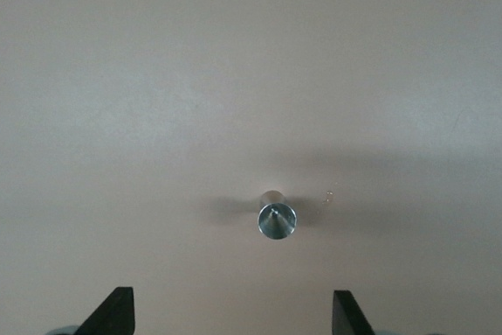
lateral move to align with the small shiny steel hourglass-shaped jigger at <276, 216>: right 4 centimetres
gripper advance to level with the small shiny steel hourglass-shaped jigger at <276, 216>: 26 centimetres
